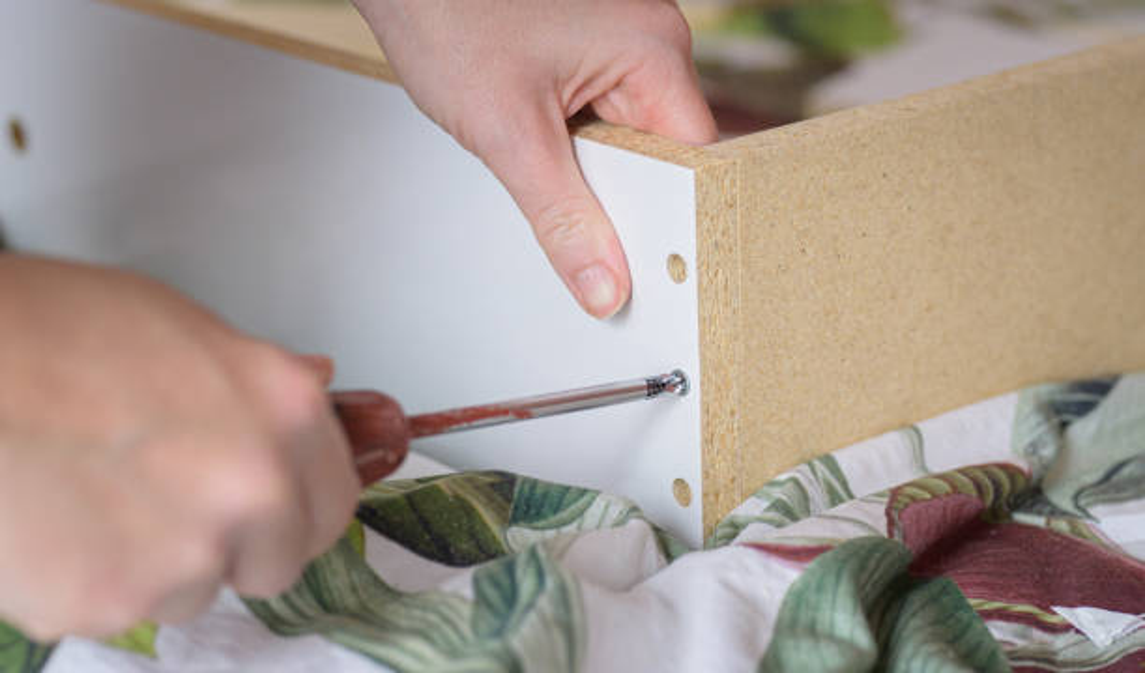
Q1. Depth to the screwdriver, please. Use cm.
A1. 55.9 cm or so.

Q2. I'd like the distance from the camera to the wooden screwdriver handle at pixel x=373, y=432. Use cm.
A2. The depth is 55.4 cm.

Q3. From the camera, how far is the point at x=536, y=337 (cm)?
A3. Approximately 76.5 cm.

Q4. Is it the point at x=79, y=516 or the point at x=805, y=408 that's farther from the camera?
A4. The more distant is the point at x=805, y=408.

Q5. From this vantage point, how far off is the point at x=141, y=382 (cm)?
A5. It's about 50.0 cm away.

